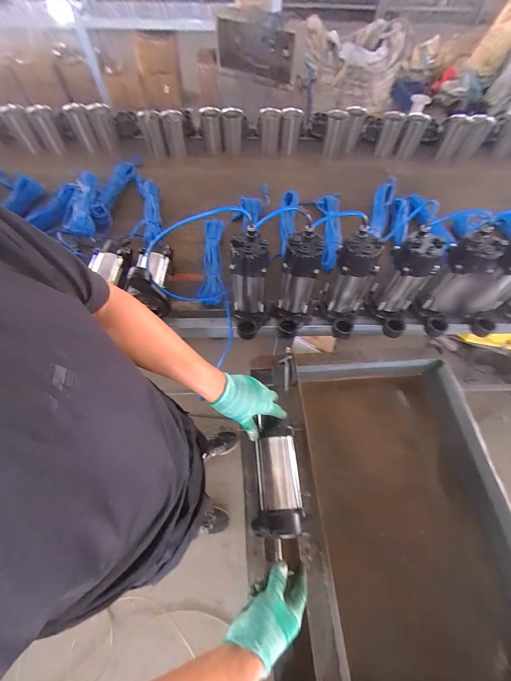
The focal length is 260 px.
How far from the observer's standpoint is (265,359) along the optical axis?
719 millimetres

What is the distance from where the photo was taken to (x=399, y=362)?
0.748 m

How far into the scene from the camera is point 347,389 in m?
0.854

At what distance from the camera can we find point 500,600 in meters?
0.510

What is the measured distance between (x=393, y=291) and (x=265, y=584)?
70.0 centimetres

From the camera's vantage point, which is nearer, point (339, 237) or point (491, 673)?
point (491, 673)

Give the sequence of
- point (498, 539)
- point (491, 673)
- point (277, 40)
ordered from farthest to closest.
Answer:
point (277, 40)
point (498, 539)
point (491, 673)

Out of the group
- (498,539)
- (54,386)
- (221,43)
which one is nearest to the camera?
(54,386)

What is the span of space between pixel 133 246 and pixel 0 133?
0.934m

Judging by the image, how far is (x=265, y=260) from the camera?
626 mm

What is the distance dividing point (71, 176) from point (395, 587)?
181.7 cm

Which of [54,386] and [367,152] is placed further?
[367,152]

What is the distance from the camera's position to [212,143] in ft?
3.655

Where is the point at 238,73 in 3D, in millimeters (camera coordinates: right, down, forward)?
(-113, -1807, 1994)

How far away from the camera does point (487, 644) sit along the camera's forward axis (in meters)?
0.467

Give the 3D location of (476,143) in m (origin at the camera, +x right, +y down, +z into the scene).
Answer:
(0.960, -0.837, 1.223)

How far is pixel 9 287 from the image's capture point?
8.58 inches

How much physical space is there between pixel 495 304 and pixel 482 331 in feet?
0.277

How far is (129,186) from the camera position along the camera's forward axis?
1022mm

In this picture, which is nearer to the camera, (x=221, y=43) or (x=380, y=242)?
(x=380, y=242)

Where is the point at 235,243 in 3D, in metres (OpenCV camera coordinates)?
(-0.045, -0.211, 0.618)

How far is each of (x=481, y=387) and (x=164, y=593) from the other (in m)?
1.788

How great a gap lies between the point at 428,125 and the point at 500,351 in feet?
3.965
